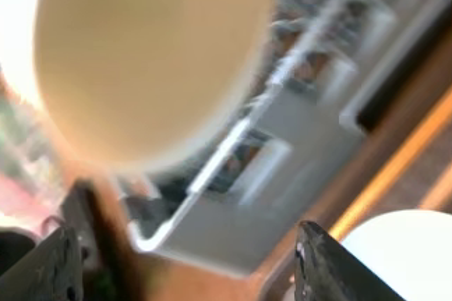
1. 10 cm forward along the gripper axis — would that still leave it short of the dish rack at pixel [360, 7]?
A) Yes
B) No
A
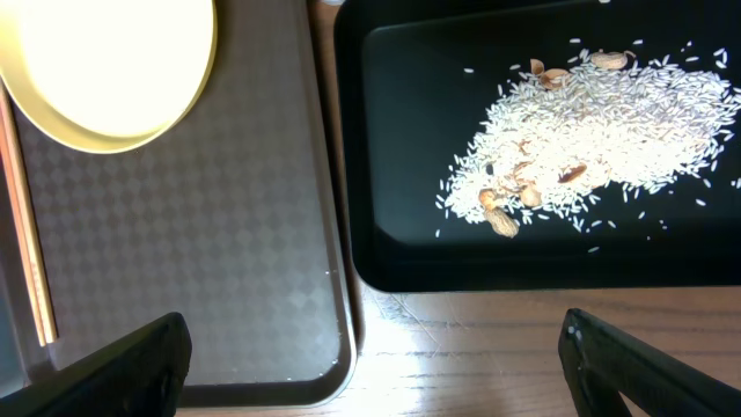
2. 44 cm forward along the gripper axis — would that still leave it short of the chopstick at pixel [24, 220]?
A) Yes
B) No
B
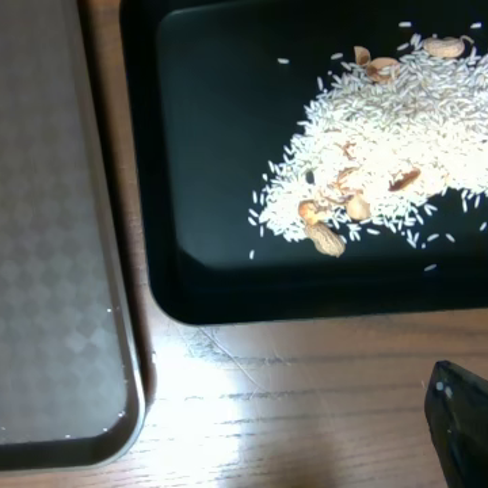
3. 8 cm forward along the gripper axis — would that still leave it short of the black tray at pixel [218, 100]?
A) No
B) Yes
B
